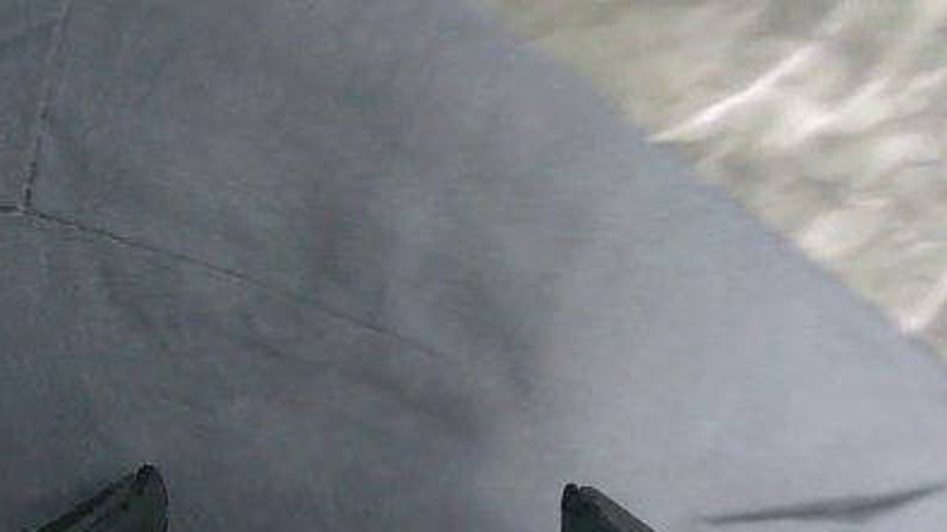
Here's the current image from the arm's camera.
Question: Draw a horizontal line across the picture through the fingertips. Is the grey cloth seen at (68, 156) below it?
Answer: No.

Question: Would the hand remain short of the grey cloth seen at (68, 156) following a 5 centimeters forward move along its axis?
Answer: No.

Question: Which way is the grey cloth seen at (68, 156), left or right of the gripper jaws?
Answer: Pretty sure it's left.

